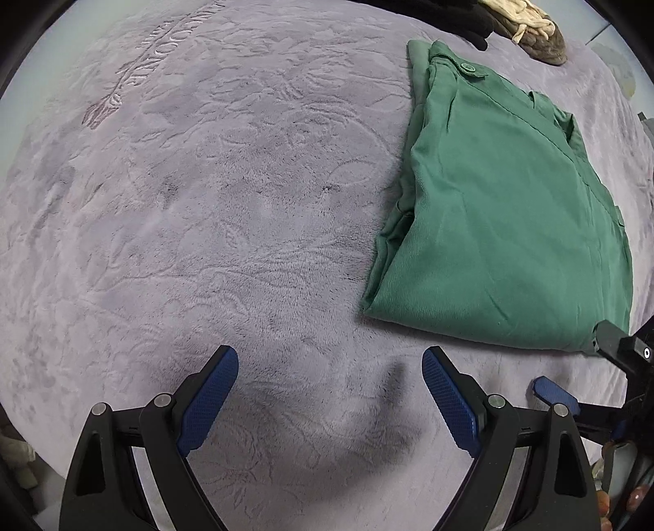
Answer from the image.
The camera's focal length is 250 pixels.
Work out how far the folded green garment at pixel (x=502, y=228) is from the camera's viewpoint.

It's roughly 13.3cm from the lens.

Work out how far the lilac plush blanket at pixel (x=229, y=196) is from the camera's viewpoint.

It's roughly 12.2cm from the lens.

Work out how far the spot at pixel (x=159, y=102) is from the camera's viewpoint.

It's roughly 12.0cm from the lens.

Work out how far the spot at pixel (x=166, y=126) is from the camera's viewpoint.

It's roughly 11.9cm from the lens.

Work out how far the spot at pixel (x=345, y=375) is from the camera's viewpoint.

It's roughly 11.8cm from the lens.

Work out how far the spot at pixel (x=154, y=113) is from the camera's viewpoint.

It's roughly 11.8cm from the lens.

